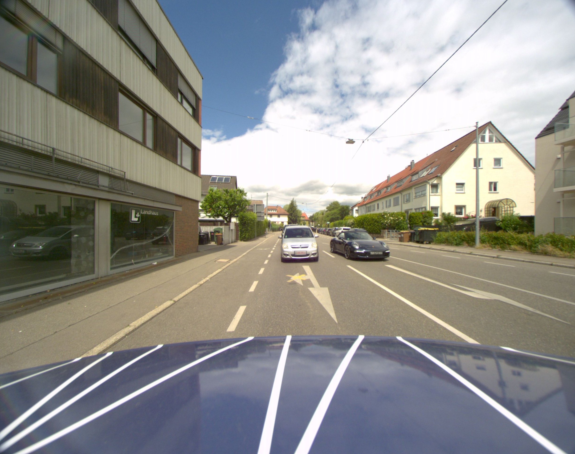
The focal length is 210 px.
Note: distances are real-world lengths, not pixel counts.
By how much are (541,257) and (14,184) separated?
1849 cm

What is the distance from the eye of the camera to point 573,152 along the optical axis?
12567mm

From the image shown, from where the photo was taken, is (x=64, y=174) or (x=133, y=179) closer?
(x=64, y=174)

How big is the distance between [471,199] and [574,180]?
1450 centimetres

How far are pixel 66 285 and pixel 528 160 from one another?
134 feet

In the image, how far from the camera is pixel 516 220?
1922 cm

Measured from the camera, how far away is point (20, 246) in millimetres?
12758

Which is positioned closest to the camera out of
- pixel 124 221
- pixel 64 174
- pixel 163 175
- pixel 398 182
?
pixel 64 174

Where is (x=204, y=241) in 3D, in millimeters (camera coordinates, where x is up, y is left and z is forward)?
(-1176, 6970, 17981)

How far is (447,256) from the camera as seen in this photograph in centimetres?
1160

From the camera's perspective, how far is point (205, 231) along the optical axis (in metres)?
21.7

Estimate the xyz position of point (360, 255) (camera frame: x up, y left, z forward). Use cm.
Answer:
(-124, -321, 940)

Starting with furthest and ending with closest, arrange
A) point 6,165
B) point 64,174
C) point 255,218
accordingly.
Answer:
point 255,218 > point 64,174 > point 6,165

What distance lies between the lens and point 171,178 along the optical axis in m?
9.64

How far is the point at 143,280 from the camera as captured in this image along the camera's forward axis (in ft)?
21.7

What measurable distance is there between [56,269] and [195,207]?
6157 millimetres

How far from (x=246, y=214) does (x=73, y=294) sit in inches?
677

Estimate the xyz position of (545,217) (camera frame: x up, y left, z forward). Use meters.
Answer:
(0.60, -16.80, 13.80)

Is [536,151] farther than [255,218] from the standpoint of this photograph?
No

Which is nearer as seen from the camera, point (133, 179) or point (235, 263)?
point (133, 179)

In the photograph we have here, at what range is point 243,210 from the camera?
23933mm

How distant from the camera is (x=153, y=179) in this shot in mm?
8468

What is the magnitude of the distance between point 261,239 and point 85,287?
2164 cm
